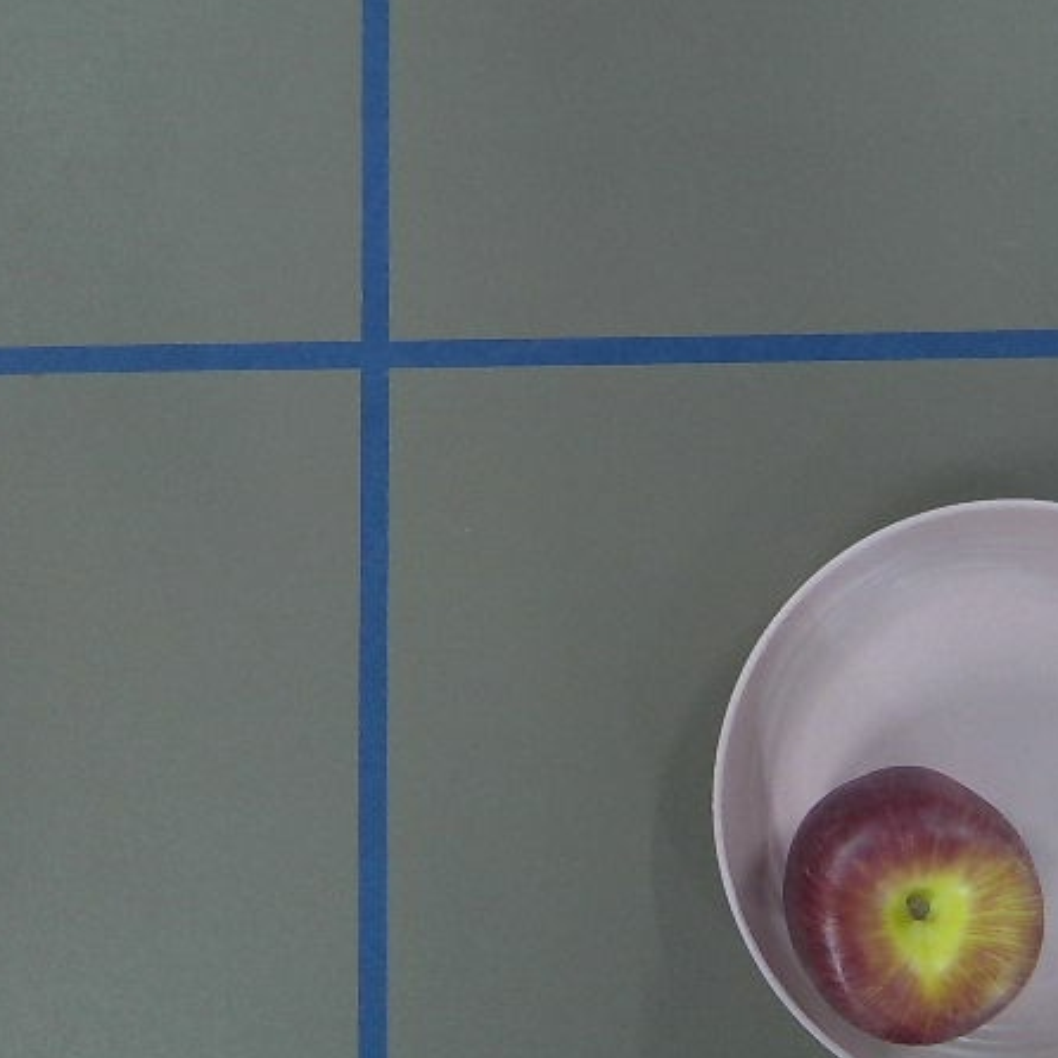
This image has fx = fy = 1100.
1. How wide is the apple from the gripper's point of view (cm)?
7
2. Is it the plate or the apple that's closer to the camera?
apple
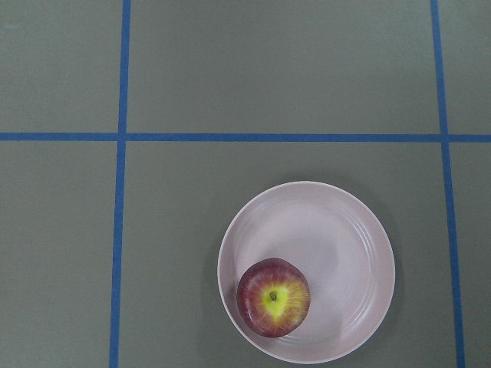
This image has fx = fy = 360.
3. Is it the apple or the plate that's closer to the camera?
apple
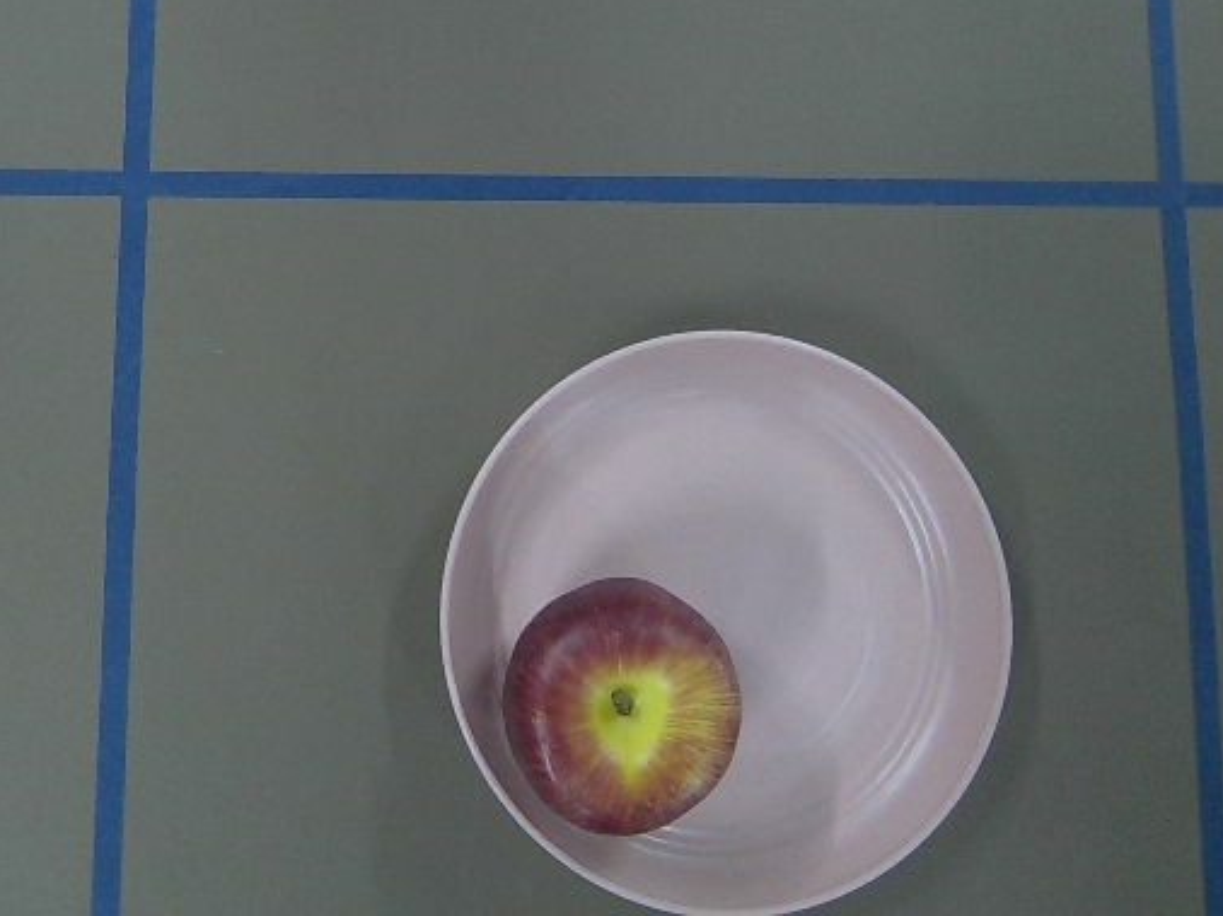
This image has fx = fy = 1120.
4. Is it the apple or the plate that's closer to the camera?
apple
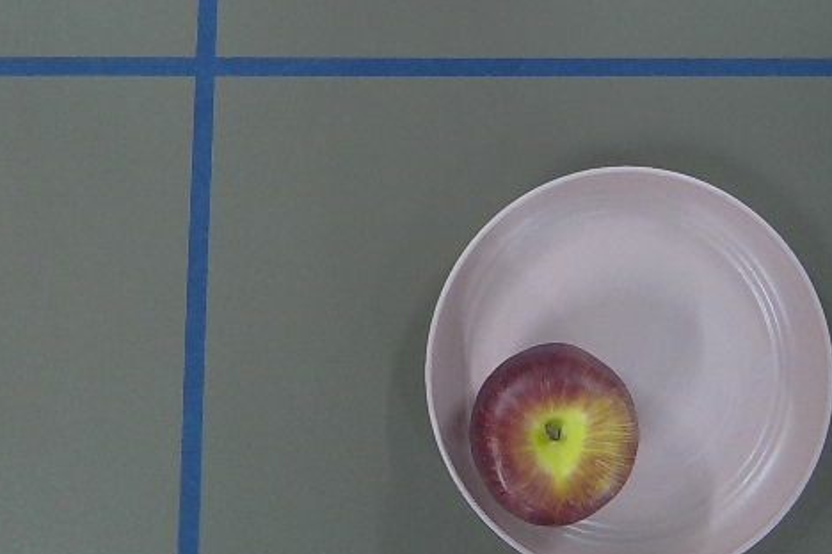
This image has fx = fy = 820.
5. Is it the plate or the apple that's closer to the camera?
apple
